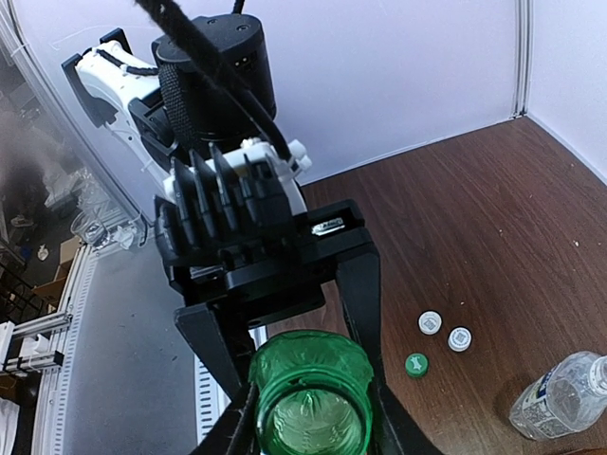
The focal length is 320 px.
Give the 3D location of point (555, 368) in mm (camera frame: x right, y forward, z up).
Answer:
(232, 219, -134)

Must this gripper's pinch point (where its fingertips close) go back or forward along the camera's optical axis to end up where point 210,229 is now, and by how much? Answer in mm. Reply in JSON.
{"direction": "back", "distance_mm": 20}

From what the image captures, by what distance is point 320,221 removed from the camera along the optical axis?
0.499 feet

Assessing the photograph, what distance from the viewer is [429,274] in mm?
461

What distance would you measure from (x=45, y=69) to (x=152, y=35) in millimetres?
235

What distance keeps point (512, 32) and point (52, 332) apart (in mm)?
1324

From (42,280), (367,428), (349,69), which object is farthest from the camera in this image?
(42,280)

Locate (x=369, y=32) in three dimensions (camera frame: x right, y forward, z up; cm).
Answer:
(11.6, 52.6, 36.4)

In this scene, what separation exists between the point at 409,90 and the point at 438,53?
0.107 meters

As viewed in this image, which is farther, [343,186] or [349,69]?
[343,186]

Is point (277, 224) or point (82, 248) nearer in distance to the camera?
point (277, 224)

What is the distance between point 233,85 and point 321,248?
0.086 meters

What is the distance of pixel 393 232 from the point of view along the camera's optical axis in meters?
0.533

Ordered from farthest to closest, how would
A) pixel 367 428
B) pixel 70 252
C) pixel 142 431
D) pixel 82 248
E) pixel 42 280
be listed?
1. pixel 42 280
2. pixel 70 252
3. pixel 82 248
4. pixel 142 431
5. pixel 367 428

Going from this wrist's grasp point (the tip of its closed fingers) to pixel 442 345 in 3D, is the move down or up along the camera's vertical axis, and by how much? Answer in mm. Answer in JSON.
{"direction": "down", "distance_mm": 105}

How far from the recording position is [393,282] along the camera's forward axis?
1.542 feet

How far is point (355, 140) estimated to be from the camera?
684 mm

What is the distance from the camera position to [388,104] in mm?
638

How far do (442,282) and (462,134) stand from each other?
0.392 meters

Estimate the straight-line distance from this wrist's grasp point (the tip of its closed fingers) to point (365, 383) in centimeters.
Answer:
1.9

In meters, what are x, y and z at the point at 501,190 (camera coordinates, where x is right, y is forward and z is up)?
(0.358, 0.522, 0.066)

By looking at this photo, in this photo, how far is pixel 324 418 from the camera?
7.3cm

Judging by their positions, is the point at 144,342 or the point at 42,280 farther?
the point at 42,280

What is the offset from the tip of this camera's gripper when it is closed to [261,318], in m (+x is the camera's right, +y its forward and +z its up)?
(-0.026, 0.072, 0.005)

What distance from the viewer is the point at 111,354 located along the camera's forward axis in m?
0.513

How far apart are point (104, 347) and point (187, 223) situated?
64.4 cm

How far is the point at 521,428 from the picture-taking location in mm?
263
